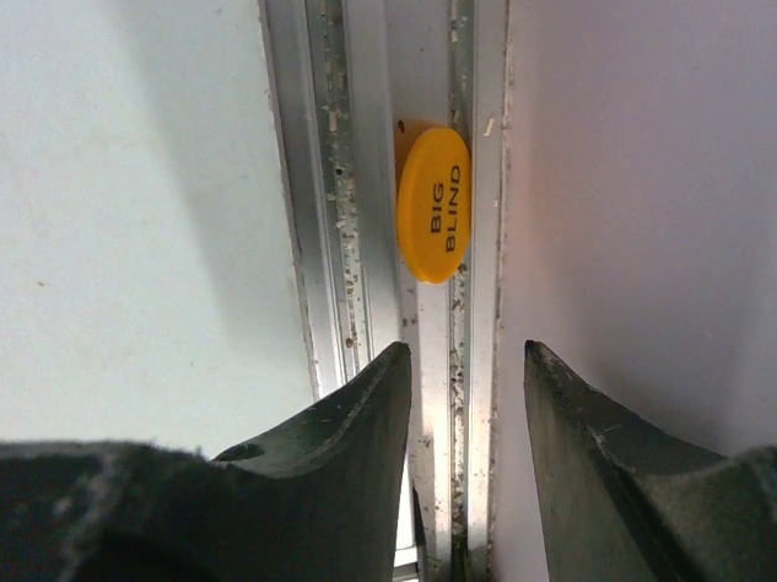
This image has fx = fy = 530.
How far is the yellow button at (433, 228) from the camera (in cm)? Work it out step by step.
True span ≈ 4.7 cm
Edge pixels: (433, 128), (433, 283)
Span in the image = 283 - 128 = 155 px
Distance = focal length * true span / span in the image = 530 * 4.7 / 155 = 16.1 cm
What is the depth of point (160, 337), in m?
0.124
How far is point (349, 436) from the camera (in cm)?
8.1
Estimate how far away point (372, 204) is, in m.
0.149
